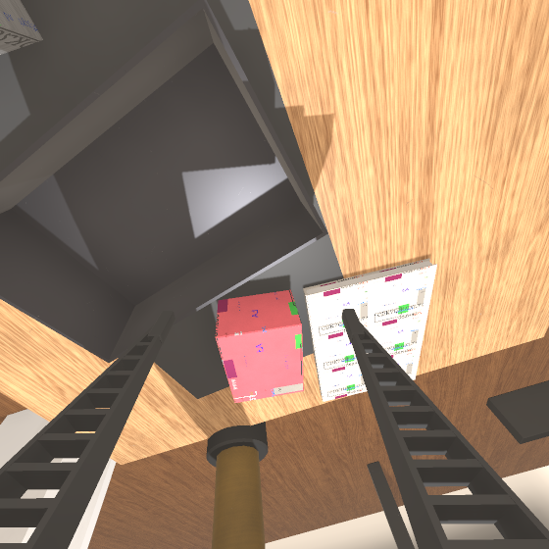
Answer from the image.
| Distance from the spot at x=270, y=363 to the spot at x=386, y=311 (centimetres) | 13.2 |
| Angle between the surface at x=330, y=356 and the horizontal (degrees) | 0 |
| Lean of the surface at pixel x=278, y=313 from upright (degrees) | 0 |
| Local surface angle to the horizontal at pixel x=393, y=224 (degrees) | 0 |
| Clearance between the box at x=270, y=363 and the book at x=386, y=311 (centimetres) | 1.2 |
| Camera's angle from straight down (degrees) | 34 |
